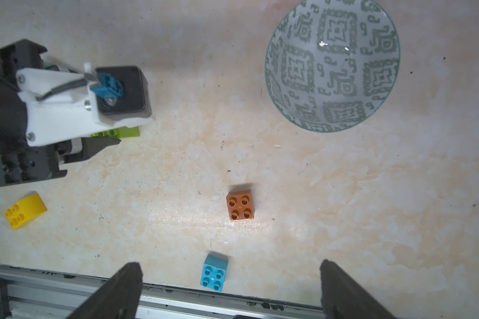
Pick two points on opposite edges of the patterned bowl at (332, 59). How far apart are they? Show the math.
True span ≈ 11.5 cm
Edge pixels: (274, 31), (390, 92)
Span in pixels = √((390 - 274)² + (92 - 31)²) = 131 px
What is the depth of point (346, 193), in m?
0.239
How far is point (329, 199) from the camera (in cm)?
24.4
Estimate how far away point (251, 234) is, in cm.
26.9
